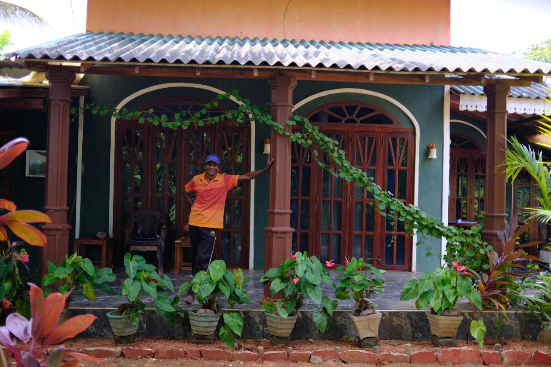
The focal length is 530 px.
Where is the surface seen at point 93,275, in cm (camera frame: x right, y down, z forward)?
(-183, 93, 538)

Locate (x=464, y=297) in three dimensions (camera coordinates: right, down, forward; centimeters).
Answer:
(232, 141, 658)

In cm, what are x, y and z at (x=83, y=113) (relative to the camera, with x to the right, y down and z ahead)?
(-291, -105, 808)

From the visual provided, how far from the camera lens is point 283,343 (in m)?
5.54

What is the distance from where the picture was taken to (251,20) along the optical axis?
869cm

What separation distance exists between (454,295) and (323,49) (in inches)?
142

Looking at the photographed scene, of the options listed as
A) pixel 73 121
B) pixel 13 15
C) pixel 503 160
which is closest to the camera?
pixel 503 160

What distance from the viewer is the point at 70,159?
809 cm

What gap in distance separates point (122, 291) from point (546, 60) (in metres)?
27.4

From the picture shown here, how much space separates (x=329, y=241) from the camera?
27.1 ft

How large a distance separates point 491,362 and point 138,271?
146 inches

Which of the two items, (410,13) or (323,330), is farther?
(410,13)

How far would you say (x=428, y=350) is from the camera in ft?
18.0

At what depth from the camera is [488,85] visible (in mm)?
6461

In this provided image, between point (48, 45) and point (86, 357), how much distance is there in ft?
17.0

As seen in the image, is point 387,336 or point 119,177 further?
point 119,177

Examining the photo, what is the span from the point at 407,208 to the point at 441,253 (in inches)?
87.2

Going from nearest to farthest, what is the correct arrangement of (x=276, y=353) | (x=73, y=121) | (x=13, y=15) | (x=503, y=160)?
(x=276, y=353) < (x=503, y=160) < (x=73, y=121) < (x=13, y=15)

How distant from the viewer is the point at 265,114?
6.41m

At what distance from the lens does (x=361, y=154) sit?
8.23 m

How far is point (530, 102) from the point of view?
8.04 meters

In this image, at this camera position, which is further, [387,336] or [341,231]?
[341,231]

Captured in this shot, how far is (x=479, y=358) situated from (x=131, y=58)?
478cm
